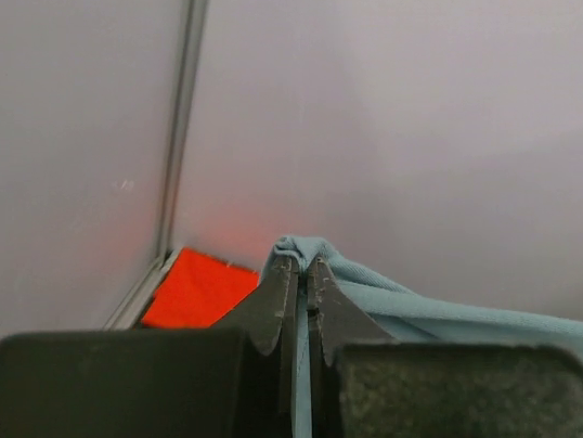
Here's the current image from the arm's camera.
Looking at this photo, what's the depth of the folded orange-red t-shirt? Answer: 0.848 metres
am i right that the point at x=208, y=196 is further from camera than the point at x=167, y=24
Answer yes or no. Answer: yes
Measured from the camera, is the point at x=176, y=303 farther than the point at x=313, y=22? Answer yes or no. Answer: yes
